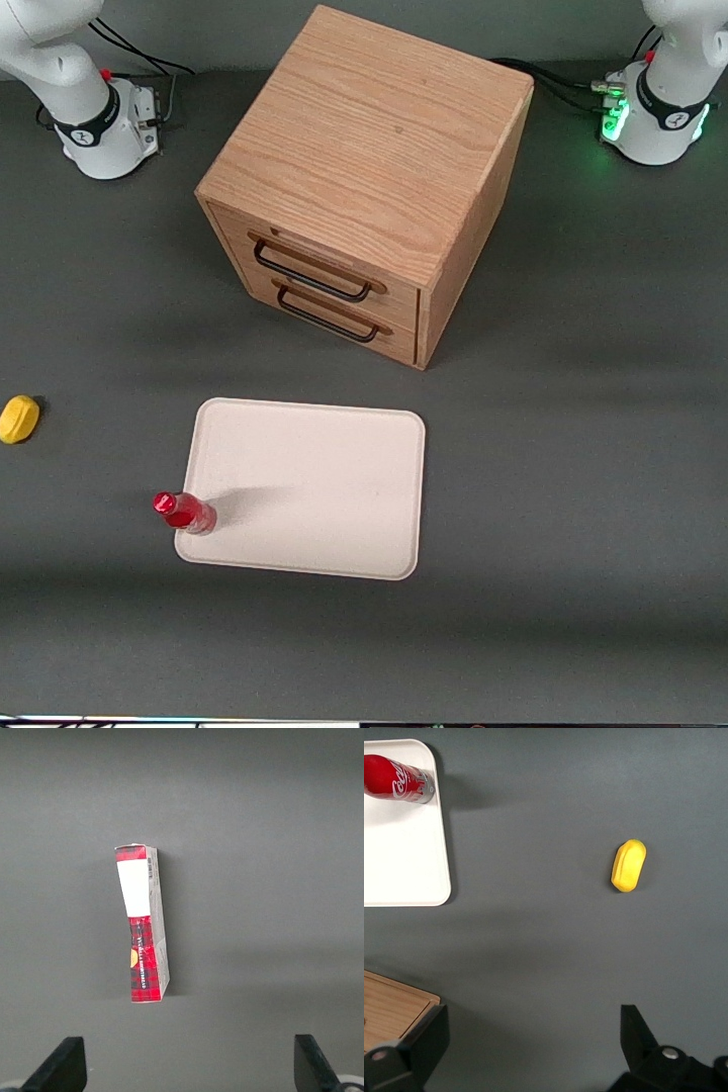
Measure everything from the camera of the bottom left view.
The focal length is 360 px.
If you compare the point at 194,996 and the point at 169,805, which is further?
the point at 194,996

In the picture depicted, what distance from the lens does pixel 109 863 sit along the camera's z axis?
1.767ft

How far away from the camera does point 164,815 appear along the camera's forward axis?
1.680 ft

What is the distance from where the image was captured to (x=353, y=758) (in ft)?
1.561

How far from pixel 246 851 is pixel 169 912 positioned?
0.466 ft

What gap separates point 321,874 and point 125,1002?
0.360 metres

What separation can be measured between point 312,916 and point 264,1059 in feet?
0.808

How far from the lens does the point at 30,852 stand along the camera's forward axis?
1.756 feet

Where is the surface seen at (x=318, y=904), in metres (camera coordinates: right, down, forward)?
(0.200, -0.008, 0.512)

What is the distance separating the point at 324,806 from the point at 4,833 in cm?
45.4

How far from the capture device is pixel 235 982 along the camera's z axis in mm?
543

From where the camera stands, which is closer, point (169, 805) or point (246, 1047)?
point (169, 805)

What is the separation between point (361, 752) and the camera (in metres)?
0.474

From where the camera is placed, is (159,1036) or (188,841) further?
(159,1036)

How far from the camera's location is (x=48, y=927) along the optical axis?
55.2 centimetres

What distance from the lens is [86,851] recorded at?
0.529 meters

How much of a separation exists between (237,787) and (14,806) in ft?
1.029

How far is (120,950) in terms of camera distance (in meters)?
0.557

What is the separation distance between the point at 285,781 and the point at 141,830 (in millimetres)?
211

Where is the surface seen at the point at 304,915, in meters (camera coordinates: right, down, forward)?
(0.181, 0.009, 0.516)

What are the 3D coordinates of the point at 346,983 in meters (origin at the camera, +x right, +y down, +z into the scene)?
(0.254, 0.113, 0.528)
